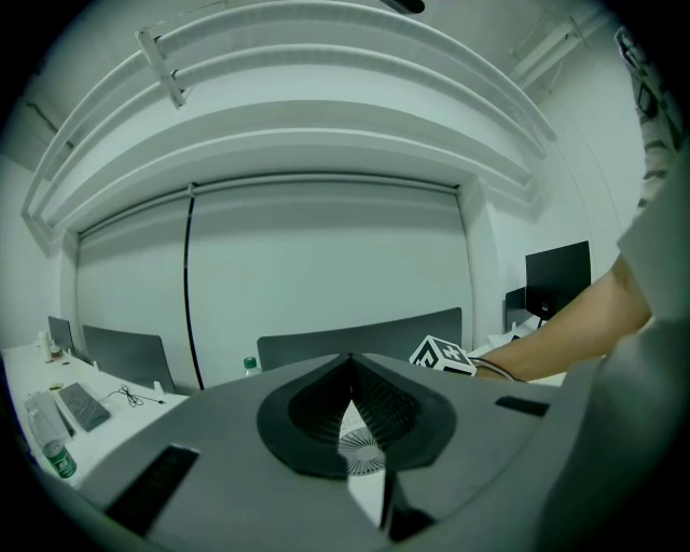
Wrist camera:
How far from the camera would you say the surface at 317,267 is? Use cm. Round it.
79 centimetres

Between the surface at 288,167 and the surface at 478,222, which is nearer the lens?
the surface at 288,167

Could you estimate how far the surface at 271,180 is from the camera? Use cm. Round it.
77 centimetres

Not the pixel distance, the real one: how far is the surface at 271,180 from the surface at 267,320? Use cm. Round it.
74 centimetres

